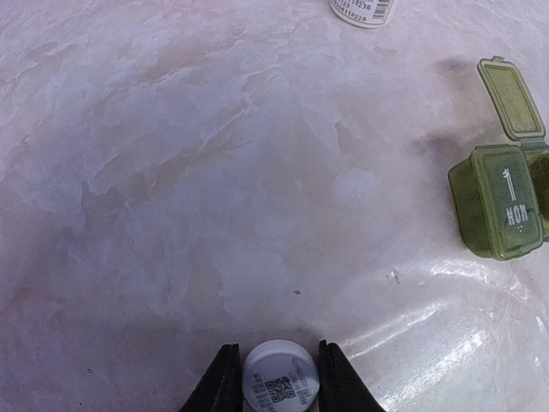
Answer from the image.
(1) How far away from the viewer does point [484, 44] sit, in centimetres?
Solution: 13.5 centimetres
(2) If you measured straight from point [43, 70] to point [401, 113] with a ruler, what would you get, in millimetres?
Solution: 196 millimetres
